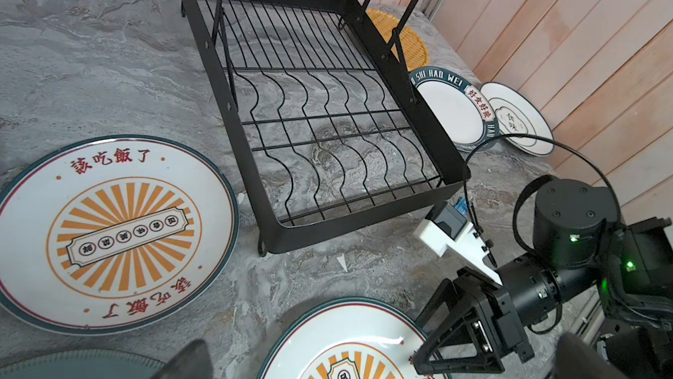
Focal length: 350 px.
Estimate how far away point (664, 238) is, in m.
0.325
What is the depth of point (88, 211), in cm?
30.8
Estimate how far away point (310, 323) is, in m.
0.330
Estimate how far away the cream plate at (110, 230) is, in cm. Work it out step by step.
Actual size ≈ 17.4 cm
Edge pixels: (83, 142), (133, 327)
Apparent size = sqrt((133 - 83)^2 + (327 - 142)^2) = 192 px
Depth = focal length * actual size / apparent size = 350 * 17.4 / 192 = 31.7 cm
